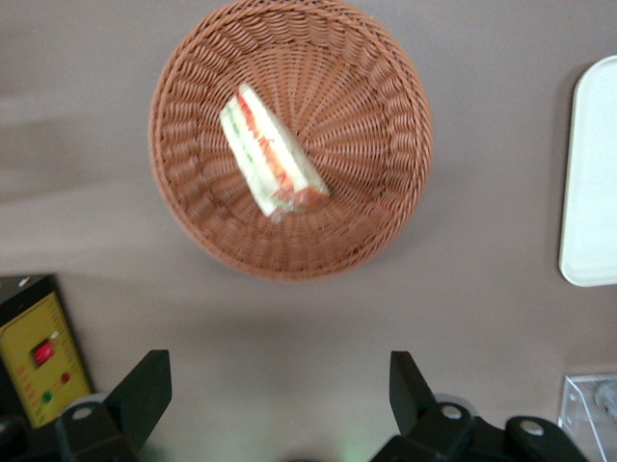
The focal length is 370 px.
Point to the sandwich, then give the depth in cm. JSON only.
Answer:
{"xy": [271, 153], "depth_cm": 34.1}

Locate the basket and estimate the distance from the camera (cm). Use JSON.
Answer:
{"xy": [376, 192], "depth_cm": 43.3}

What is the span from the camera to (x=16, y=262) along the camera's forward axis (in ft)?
1.65

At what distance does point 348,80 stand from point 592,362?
506 millimetres

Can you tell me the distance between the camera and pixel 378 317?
0.51 meters

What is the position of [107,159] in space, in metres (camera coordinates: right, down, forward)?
(-0.247, -0.093, 0.451)

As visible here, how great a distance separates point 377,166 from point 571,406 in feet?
1.51

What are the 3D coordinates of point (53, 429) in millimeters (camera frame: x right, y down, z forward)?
(-69, 52, 99)

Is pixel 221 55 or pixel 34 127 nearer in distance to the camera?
pixel 221 55

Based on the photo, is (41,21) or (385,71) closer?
(385,71)

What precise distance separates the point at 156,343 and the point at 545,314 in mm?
541

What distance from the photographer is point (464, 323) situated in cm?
50.7

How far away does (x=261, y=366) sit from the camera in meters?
0.55

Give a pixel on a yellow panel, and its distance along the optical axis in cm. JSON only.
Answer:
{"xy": [38, 355], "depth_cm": 46.5}

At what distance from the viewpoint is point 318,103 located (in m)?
0.40

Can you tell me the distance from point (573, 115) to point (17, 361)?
69.1cm

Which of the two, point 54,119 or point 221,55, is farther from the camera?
point 54,119

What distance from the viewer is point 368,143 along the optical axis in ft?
1.37

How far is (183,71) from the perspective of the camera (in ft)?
1.21

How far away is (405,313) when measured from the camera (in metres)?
0.51
